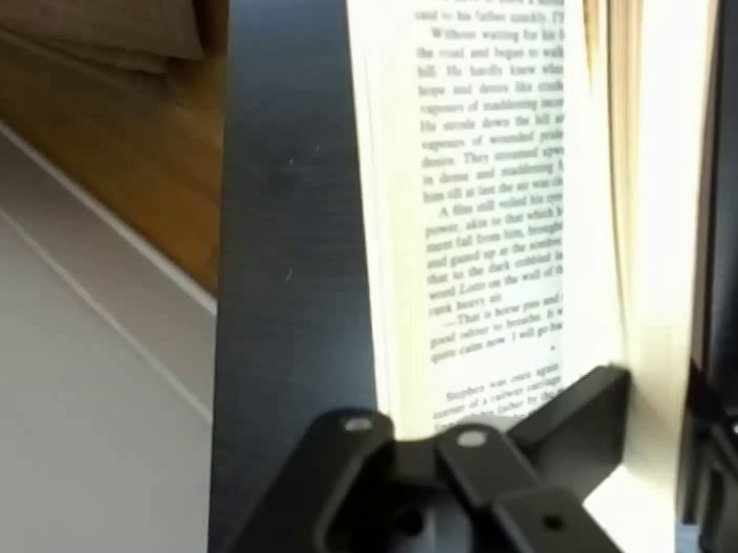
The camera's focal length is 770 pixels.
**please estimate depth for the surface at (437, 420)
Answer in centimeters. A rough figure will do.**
17cm.

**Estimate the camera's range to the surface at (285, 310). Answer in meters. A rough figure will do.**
0.39m.

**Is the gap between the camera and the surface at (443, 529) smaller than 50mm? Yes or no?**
No.

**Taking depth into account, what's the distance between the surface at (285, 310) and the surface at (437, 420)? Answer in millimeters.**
232mm.

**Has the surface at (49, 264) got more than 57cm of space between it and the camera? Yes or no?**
Yes.

